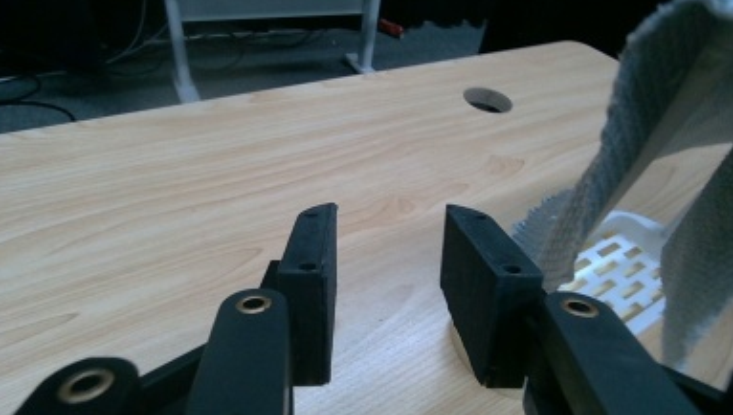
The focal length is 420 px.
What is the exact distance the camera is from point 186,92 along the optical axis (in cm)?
142.9

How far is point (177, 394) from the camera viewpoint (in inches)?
2.52

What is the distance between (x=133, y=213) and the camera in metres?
0.254

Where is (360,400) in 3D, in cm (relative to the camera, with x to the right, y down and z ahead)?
(-0.3, 9.1, 19.3)

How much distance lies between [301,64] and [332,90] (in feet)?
4.931

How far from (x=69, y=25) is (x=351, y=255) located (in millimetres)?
1346

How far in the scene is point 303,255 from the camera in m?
0.084

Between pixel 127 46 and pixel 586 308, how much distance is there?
6.215ft

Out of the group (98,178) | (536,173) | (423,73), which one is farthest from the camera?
(423,73)

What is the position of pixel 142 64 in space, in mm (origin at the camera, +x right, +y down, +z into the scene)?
(-877, -562, 1599)

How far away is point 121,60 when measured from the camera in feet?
5.242

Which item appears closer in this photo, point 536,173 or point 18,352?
point 18,352

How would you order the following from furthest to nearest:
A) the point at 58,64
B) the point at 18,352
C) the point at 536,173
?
the point at 58,64, the point at 536,173, the point at 18,352

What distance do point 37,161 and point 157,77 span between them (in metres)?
1.468

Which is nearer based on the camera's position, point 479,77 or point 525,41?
point 479,77

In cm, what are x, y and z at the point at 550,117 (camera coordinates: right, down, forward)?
(18.0, -8.8, 41.6)

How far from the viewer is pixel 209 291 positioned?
22.3 cm

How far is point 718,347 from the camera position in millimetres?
244

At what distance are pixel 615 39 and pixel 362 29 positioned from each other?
887mm

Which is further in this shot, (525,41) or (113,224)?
(525,41)

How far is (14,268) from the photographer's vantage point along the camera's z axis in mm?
215

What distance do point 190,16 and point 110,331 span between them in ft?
4.727

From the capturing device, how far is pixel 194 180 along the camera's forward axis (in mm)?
282
